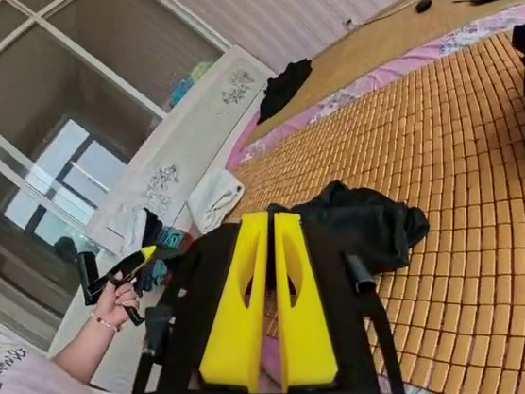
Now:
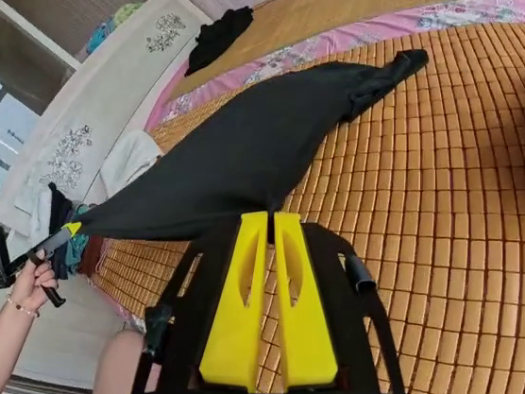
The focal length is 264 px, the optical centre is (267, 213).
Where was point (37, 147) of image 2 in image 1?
[130, 181]
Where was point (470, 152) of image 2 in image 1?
[480, 141]
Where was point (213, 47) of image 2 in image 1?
[280, 97]
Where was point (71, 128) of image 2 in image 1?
[160, 166]
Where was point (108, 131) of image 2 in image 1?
[193, 170]
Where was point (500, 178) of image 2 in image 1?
[504, 154]
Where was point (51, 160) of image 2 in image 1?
[143, 192]
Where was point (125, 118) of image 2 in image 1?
[207, 160]
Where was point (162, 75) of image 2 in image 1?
[238, 123]
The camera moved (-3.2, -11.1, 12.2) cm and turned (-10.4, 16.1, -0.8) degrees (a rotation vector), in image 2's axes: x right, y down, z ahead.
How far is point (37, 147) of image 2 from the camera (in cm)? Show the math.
In image 1: (130, 181)
Lens distortion: too large to triangulate
Estimated depth ≈ 102.8 cm
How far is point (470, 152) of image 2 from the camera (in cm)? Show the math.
In image 1: (480, 141)
Lens distortion: too large to triangulate
Estimated depth ≈ 32.6 cm
